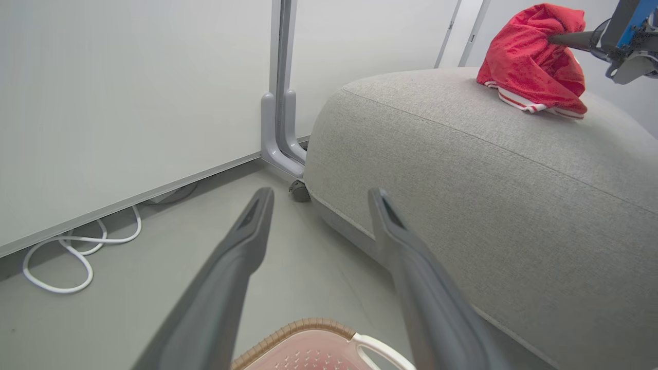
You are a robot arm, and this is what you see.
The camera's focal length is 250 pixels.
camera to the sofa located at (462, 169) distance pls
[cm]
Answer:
31.1 cm.
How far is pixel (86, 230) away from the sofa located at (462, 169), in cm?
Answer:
69.4 cm.
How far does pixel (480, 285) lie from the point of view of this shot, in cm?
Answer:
32.9 cm.
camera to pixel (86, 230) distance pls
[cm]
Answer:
48.8 cm.
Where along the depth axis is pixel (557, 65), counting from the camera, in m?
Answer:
0.346 m.
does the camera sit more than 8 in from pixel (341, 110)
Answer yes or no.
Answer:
Yes.
